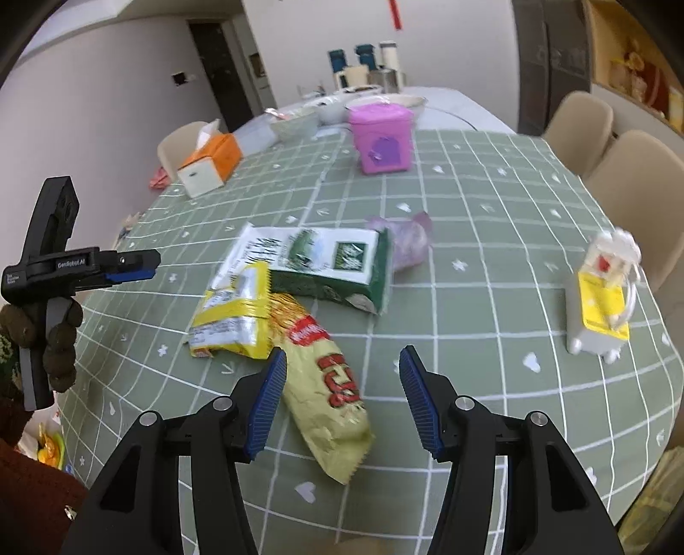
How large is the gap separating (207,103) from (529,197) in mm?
3405

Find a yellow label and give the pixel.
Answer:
(603,294)

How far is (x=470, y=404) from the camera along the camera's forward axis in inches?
2.84

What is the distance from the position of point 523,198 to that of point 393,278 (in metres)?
0.214

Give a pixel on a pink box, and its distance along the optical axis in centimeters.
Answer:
(382,139), 30.1 centimeters

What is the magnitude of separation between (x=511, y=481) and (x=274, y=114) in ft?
2.308

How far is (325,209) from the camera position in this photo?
316mm

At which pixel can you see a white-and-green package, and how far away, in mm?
(324,260), 217 mm

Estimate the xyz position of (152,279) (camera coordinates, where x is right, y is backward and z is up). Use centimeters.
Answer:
(-27.8, -31.4, 1.1)

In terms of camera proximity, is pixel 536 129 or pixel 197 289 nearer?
pixel 197 289

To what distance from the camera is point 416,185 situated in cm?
31.5

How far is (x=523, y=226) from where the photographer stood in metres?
0.235

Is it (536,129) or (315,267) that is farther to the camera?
(536,129)

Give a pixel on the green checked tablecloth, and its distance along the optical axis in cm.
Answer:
(491, 205), 26.5 cm

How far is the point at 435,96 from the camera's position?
2.230ft

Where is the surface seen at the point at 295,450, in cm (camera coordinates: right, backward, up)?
(-3.2, -15.1, -11.0)

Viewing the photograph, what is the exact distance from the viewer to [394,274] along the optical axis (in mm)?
230

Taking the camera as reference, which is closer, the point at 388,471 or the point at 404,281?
the point at 388,471

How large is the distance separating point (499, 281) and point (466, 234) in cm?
6.5

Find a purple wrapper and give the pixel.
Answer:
(406, 238)

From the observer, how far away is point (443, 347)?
178 millimetres

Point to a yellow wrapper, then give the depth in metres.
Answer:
(233,311), 0.188 metres

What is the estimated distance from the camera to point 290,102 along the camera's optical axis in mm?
1590
